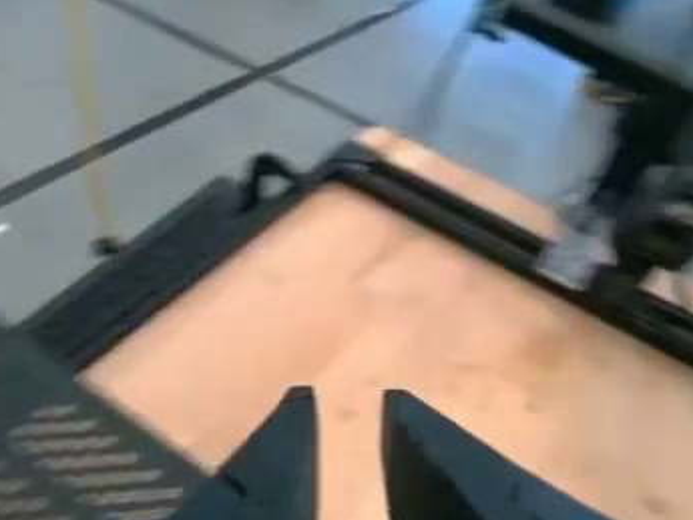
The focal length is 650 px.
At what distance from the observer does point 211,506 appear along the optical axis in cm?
6.4

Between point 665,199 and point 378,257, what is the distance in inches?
13.96

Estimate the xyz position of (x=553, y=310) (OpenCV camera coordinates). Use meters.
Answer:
(0.233, 0.058, 0.764)

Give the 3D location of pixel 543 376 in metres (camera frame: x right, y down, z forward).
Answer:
(0.198, 0.119, 0.677)

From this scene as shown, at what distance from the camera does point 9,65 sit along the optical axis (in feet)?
8.439

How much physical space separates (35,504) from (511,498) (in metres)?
0.308

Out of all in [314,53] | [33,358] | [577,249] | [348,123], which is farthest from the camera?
[314,53]

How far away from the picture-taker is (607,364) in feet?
2.351

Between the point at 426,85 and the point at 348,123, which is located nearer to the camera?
the point at 348,123

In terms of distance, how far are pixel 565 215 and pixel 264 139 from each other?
1841mm

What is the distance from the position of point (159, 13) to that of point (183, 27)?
0.595 ft

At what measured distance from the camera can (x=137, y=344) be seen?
0.568 m

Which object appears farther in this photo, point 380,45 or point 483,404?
point 380,45

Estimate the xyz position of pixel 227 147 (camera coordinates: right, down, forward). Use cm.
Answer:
(-45.8, -42.8, 248.5)

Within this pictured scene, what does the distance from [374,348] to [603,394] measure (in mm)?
240

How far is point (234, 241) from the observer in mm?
694

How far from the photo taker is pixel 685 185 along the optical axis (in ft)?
1.443

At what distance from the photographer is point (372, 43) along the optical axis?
3.623m

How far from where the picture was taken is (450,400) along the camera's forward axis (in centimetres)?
61.7

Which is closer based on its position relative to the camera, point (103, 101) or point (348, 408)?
point (348, 408)

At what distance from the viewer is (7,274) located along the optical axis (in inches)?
67.57

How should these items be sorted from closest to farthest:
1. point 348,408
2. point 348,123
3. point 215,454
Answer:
point 215,454 → point 348,408 → point 348,123

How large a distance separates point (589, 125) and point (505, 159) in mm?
761
